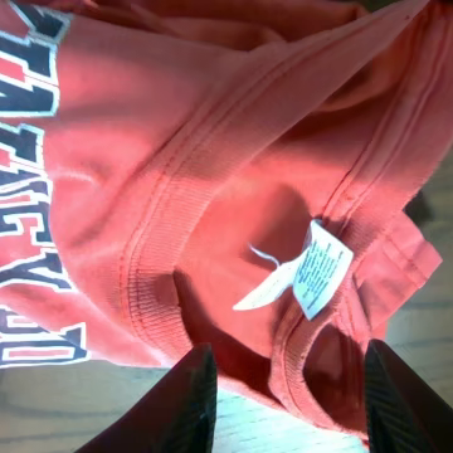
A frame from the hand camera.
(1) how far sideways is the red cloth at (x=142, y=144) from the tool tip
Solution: left by 1.6 inches
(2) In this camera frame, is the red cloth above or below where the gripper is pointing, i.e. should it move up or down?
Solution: up
